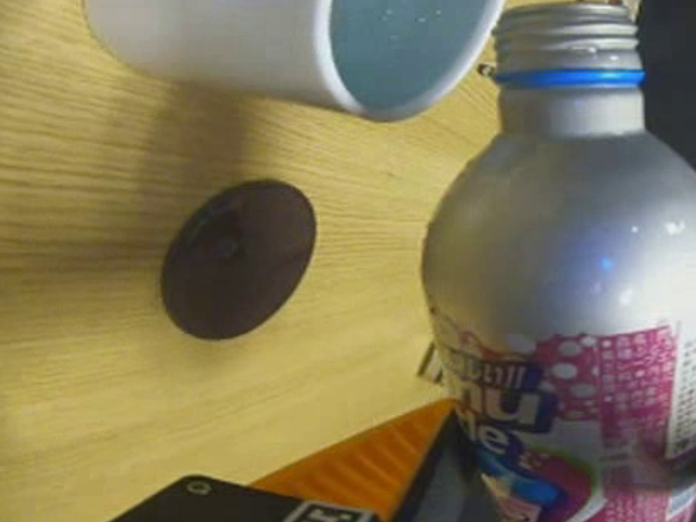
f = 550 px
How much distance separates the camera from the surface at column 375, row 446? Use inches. It's 5.0 in away.
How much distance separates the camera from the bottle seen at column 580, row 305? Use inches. It's 3.3 in away.
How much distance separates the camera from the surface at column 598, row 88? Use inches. It's 3.3 in away.
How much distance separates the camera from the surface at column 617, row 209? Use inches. It's 3.3 in away.
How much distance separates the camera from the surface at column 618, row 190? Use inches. It's 3.3 in away.
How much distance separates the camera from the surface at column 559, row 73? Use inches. It's 3.4 in away.
